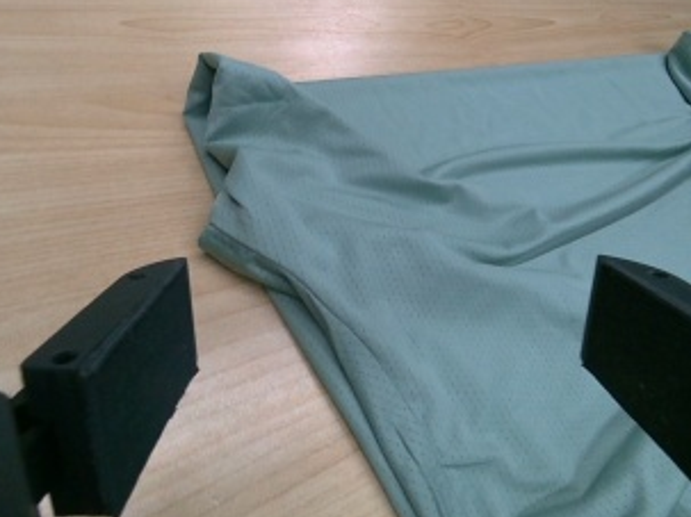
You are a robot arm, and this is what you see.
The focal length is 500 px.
depth at the shirt near x=493, y=267: 22 centimeters
nearer item, the spot at x=336, y=265 vs the spot at x=548, y=46: The spot at x=336, y=265
depth reading for the spot at x=575, y=358: 22 centimeters
distance from camera to the spot at x=596, y=53: 39 centimeters
camera range to the spot at x=306, y=23: 30 centimeters
camera depth of the spot at x=621, y=356: 9 centimeters
camera-to-spot at x=327, y=197 distance: 22 centimeters
est. distance the shirt near x=493, y=267 to the spot at x=336, y=265: 7 centimeters
